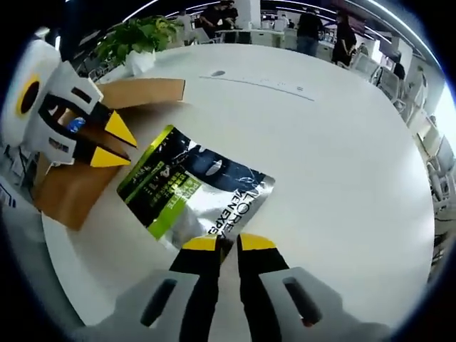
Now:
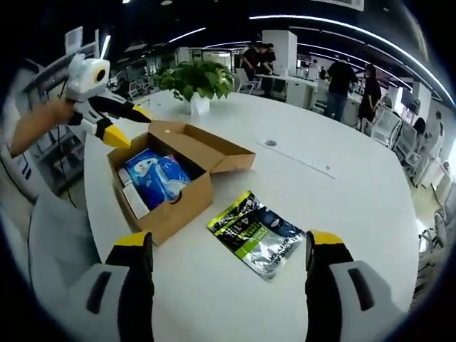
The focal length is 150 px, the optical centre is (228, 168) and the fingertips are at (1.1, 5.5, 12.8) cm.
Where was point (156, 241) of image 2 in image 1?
[68, 224]
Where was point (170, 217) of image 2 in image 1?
[67, 187]
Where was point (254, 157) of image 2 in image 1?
[183, 85]
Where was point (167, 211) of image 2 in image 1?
[60, 179]
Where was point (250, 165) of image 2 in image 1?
[179, 97]
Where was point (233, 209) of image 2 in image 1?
[148, 158]
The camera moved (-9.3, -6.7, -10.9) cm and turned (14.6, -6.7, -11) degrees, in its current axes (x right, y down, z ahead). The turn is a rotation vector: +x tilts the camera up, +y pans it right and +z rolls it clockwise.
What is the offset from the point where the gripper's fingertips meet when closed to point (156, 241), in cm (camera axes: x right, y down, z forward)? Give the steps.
In image 1: (68, 224)
Lens distortion: too large to triangulate
Depth by eye ≈ 22.4 cm
Right of the camera ≈ -12.8 cm
Down from the camera ≈ 13.0 cm
From the fingertips = (right, down, depth) - fingertips = (-12.8, 13.0, 22.4) - (1.1, 5.5, 12.8) = (-13.9, 7.5, 9.6) cm
Between the fingers? no
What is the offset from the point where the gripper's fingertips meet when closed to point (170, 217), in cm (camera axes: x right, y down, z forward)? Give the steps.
In image 1: (67, 187)
Lens distortion: too large to triangulate
Depth by eye ≈ 23.1 cm
Right of the camera ≈ -9.7 cm
Down from the camera ≈ 8.3 cm
From the fingertips = (right, down, depth) - fingertips = (-9.7, 8.3, 23.1) - (1.1, 5.5, 12.8) = (-10.8, 2.8, 10.3) cm
Between the fingers? no
